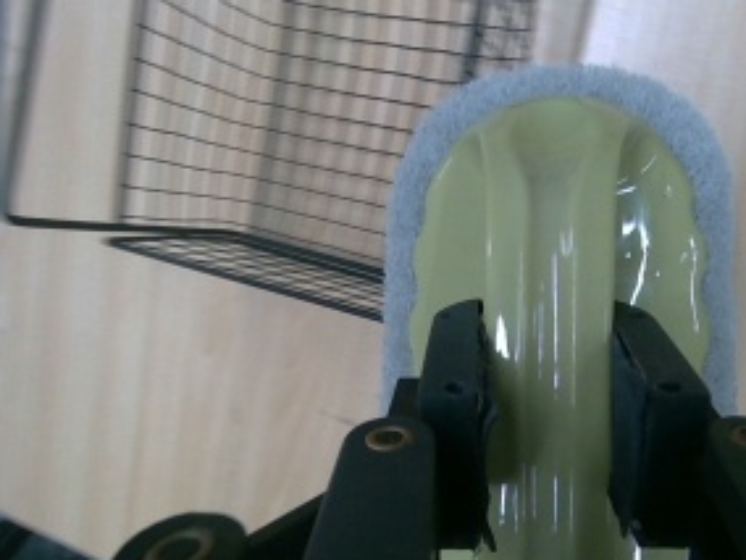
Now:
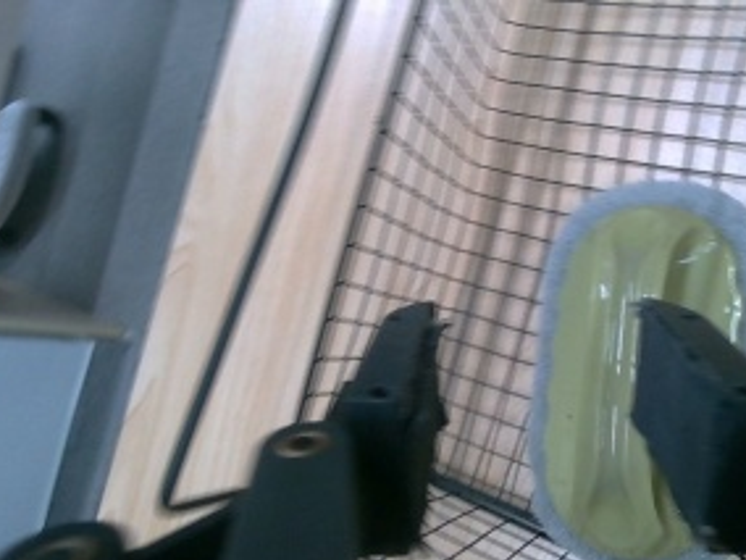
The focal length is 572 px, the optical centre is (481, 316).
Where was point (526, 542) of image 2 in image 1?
[337, 286]
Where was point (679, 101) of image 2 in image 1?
out of view
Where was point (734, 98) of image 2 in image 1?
out of view
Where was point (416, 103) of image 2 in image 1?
out of view
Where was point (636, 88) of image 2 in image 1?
out of view
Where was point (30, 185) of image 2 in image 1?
out of view
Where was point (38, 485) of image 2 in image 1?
out of view
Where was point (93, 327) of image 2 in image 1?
out of view
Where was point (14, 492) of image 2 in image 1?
out of view
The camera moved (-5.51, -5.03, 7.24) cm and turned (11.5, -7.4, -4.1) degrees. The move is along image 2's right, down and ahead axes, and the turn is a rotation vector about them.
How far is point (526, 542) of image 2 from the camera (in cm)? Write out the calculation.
In image 1: (337, 286)
Lens distortion: small
Corrected for the turn = (337, 286) rotated by (-11.5, 7.4, 4.1) degrees = (411, 393)
Shift in y = 393 - 542 = -149 px
Pixels from centre = 393 - 316 = 77 px
Depth = (focal length * move down - pixels from centre * move ahead) / shift = (572 * (-5.03) - 77 * 7.24) / (-149) = (-2877.16 - 557.48) / (-149) = -3434.64 / (-149) = 23.1 cm
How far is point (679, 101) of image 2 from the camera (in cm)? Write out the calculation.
In image 1: out of view, so can't triangulate
Estimated depth ≈ 22.8 cm
